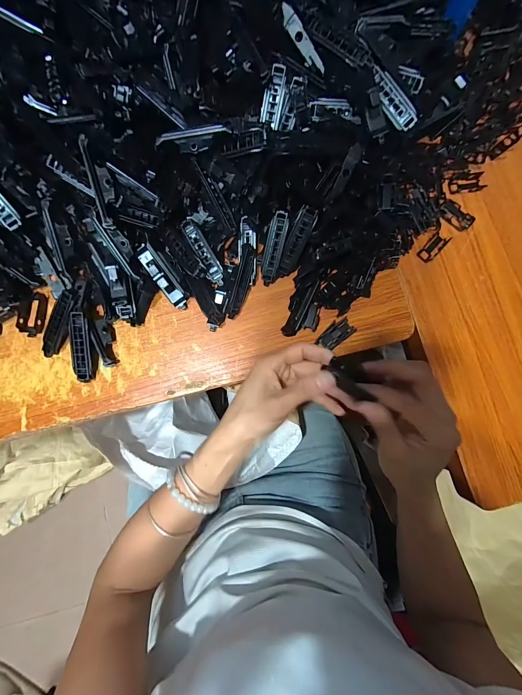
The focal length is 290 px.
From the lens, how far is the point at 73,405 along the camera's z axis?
1.085 feet

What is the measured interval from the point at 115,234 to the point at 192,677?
365mm

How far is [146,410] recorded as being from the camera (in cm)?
52.8

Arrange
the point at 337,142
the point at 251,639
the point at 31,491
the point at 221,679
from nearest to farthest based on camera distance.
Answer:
the point at 221,679, the point at 251,639, the point at 337,142, the point at 31,491

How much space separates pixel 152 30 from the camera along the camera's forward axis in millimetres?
294

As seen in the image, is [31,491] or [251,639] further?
[31,491]

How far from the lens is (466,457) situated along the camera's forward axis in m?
0.323

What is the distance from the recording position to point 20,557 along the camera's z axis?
0.846 meters

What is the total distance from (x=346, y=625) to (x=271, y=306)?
11.40 inches

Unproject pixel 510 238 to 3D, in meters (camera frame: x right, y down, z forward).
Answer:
(0.300, -0.132, 0.354)

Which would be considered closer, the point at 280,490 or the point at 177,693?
the point at 177,693

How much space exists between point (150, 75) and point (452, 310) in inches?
15.60

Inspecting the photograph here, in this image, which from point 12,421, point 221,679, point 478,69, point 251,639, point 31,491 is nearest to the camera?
point 221,679

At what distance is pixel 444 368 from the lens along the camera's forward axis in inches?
13.21

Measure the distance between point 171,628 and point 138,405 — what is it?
0.689 feet

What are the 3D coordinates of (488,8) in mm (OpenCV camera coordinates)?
(285, -425, 368)

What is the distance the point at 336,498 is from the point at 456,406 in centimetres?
19.4

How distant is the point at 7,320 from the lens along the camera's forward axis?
0.339 meters

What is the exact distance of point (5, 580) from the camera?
83.0 centimetres

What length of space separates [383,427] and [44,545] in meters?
1.095

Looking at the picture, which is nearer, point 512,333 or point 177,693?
point 177,693

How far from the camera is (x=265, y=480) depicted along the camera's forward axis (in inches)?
15.79

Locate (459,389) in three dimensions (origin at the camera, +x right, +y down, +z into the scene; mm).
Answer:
(224, 48, 331)
